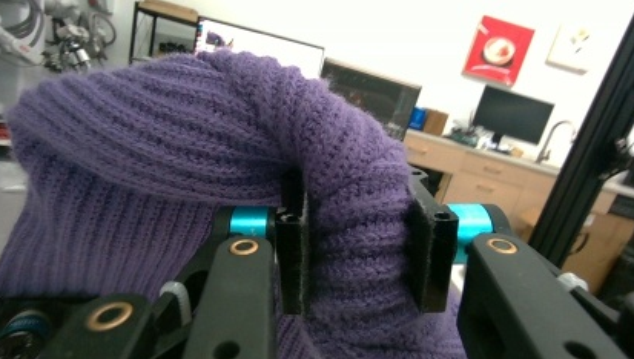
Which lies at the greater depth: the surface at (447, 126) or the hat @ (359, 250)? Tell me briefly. The surface at (447, 126) is further.
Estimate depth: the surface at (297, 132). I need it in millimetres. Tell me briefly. Roughly 95 millimetres from the viewpoint.
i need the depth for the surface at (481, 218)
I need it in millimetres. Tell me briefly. I'd say 89 millimetres.
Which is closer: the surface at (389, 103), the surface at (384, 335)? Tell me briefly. The surface at (384, 335) is the nearer one.
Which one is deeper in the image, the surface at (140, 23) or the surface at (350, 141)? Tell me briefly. The surface at (140, 23) is further away.
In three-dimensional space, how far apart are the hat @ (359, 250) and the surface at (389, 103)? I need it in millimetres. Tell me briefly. It's about 1801 millimetres.
